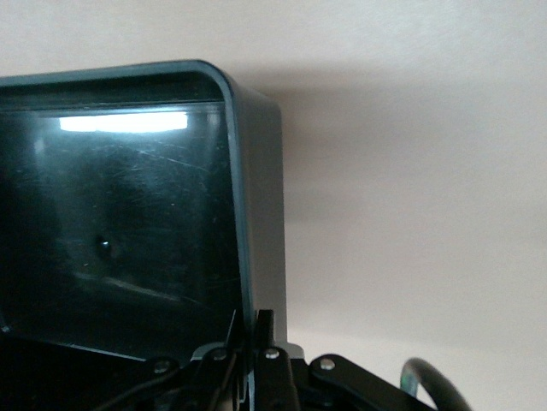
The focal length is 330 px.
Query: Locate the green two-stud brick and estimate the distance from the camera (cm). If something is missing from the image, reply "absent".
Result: absent
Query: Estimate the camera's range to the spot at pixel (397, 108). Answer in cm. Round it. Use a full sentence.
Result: The camera sees the spot at pixel (397, 108) at a depth of 27 cm.
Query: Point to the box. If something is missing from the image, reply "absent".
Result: (256, 206)
